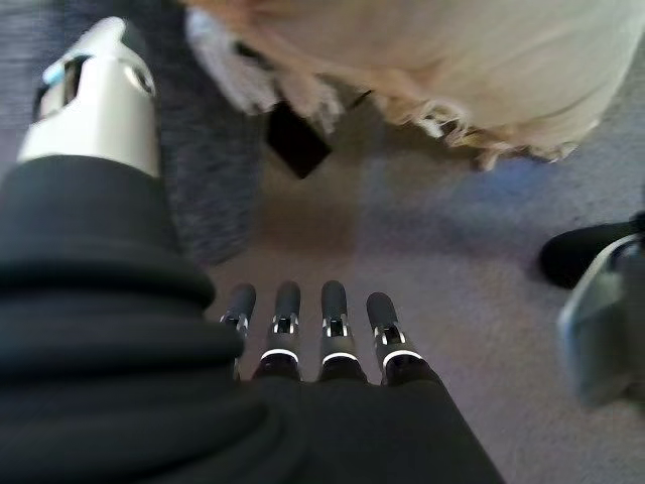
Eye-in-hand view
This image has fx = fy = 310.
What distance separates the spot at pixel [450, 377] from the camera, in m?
about 0.367 metres
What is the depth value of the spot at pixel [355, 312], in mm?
about 431 millimetres
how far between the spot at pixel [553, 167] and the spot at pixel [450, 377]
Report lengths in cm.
about 24.8 centimetres
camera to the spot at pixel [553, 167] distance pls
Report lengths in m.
about 0.311 metres
